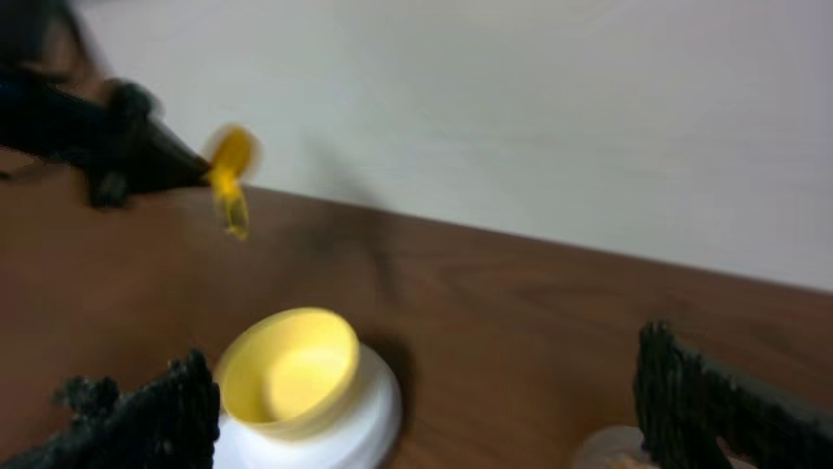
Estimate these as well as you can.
**Determine if the end effector, advanced 0.16 m along its pointing direction, would still be short of the yellow round plastic scoop at pixel 236,149. Write 1 for yes and 0 for no.**
1

**how far ahead of the gripper tips is the bowl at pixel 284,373 along its axis
(in m)**
0.237 m

**Figure out whether the bowl lies left or right of the hand.**
Left

